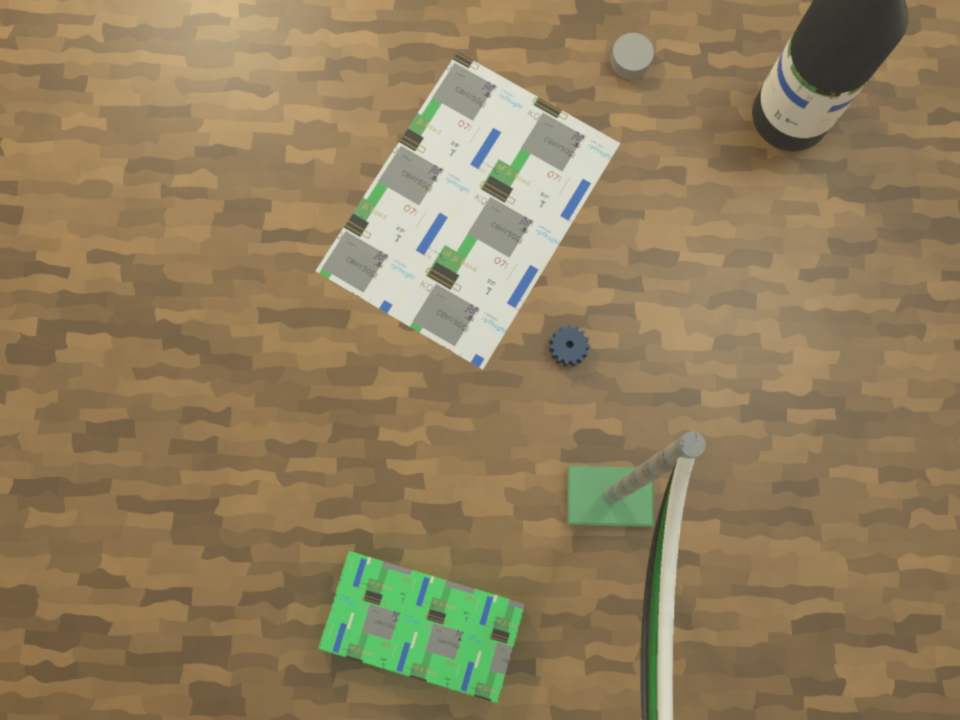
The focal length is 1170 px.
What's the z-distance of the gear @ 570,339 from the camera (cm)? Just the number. 123
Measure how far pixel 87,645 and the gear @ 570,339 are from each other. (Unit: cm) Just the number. 58
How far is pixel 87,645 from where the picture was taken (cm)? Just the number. 118
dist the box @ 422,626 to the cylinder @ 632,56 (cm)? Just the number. 65
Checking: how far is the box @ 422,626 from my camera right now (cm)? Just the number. 115
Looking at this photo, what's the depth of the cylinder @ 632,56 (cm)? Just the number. 129
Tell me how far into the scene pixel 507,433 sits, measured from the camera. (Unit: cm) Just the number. 123
